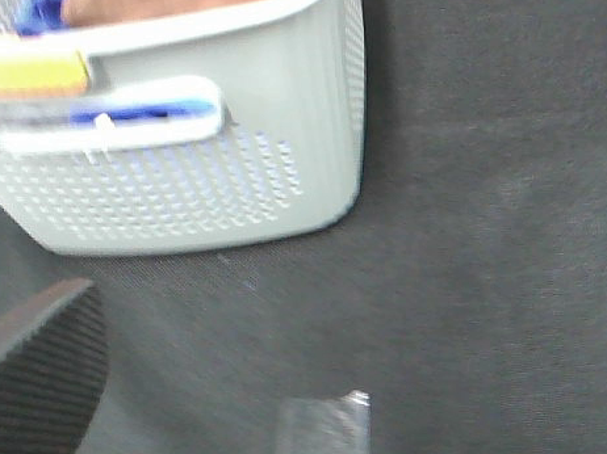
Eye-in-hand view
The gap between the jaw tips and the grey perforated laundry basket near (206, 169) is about 25.3 cm.
